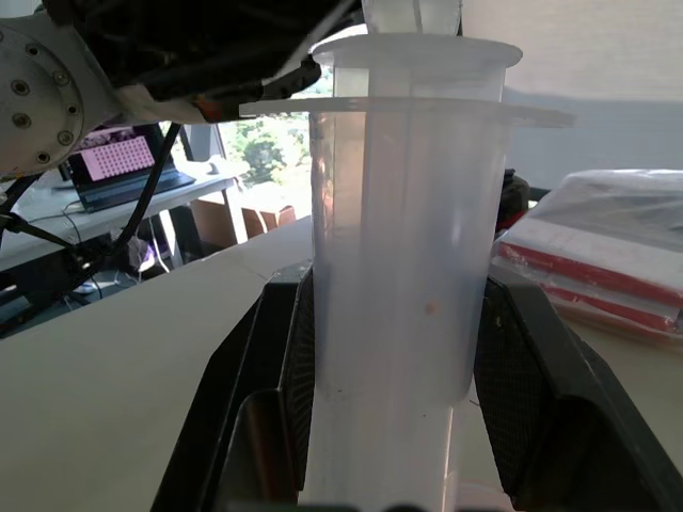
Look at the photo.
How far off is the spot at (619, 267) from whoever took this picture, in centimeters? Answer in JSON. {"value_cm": 35.7}
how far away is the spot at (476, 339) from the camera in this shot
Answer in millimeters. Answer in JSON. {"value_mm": 86}
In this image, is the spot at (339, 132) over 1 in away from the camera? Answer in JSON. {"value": true}
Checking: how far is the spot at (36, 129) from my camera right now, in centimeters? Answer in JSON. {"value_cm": 17.1}
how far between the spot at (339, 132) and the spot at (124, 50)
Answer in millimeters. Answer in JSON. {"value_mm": 70}
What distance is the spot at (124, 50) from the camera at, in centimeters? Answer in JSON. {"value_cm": 10.7}
